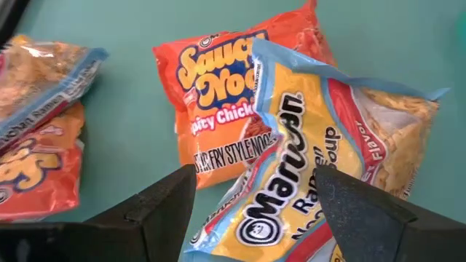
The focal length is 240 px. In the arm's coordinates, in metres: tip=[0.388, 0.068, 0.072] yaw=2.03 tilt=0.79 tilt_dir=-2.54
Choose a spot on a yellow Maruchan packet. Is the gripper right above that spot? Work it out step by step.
Yellow Maruchan packet: at (306, 167)
Spot straight below the gripper: (258, 179)
Error right in the picture: about 0.024 m
Error up in the picture: about 0.005 m
Picture right, in the arm's axes = (cos(yaw), sin(yaw)) = (cos(2.03), sin(2.03)) = (-0.443, 0.896)
Picture up, in the arm's axes = (-sin(yaw), cos(yaw)) = (-0.896, -0.443)
Move = error right * picture right + error up * picture up = 0.024 * (-0.443, 0.896) + 0.005 * (-0.896, -0.443) = (-0.015, 0.019) m
Goal = tip + move = (0.388, 0.068) + (-0.015, 0.019) = (0.373, 0.087) m
Length of the move = sqrt((-0.015)^2 + 0.019^2) = 0.024 m
Lined up (within 0.02 m)? 0.024 >= 0.02, so no
